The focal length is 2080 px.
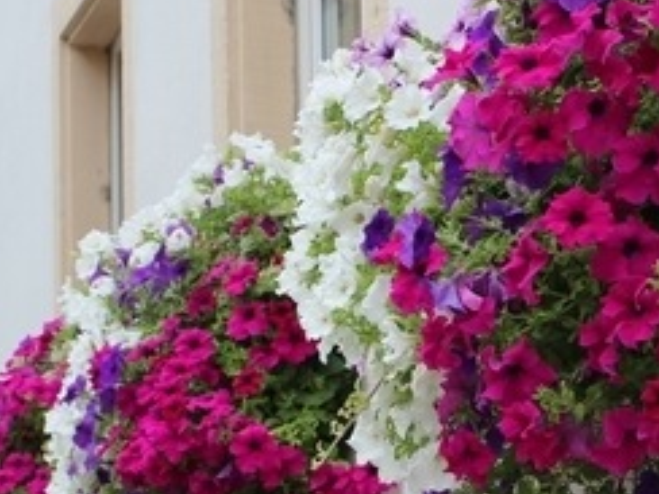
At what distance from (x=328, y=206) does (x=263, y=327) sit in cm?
121

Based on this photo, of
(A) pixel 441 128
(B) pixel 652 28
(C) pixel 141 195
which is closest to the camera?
(B) pixel 652 28

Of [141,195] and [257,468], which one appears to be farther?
[141,195]

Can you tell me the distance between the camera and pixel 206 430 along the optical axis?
4.13 m

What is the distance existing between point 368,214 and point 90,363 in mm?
1670

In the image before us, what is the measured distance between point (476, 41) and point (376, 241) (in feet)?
1.30

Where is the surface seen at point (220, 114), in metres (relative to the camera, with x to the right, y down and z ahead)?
(-0.28, -0.34, 5.40)

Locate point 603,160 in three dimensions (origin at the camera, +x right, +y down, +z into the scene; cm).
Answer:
(33, -10, 251)

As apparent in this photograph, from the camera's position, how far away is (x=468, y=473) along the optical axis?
2.72m

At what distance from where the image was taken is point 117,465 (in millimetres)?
4270

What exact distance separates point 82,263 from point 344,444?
3.48ft

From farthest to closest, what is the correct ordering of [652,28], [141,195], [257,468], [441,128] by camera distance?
[141,195] → [257,468] → [441,128] → [652,28]

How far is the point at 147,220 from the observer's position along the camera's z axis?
4.79 metres

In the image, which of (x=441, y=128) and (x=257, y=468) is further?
(x=257, y=468)

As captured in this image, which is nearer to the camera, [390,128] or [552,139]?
[552,139]

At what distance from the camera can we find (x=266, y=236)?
450 centimetres

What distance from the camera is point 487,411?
2.73m

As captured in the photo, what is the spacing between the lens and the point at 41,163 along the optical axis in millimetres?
7647

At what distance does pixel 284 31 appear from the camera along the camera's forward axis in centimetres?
538

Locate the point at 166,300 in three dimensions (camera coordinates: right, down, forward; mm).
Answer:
(-360, 119, 4594)

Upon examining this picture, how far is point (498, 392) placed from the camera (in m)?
2.56

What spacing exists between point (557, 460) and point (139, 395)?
6.15ft

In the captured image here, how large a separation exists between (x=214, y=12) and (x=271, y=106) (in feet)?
1.04
